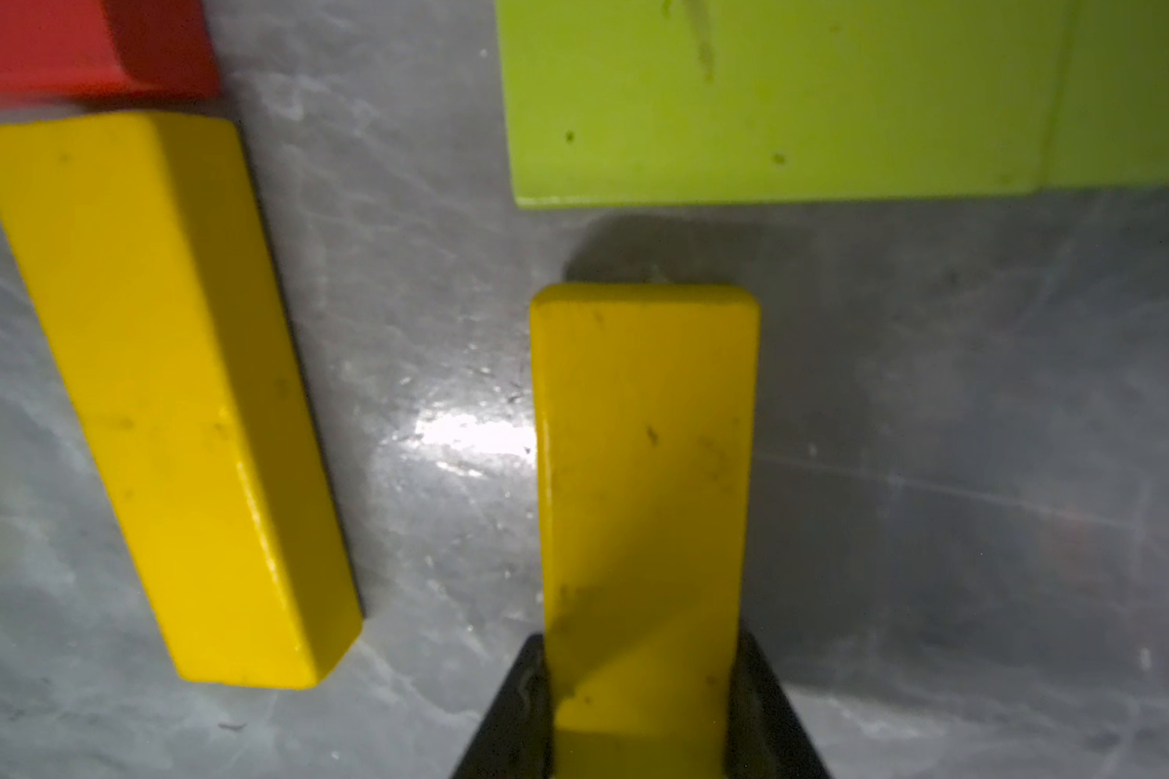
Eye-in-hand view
In this image, the depth of the yellow block at (118, 192) is roughly 2.8 in.
The object referred to as the yellow block at (118, 192) is roughly 3.5 in long.
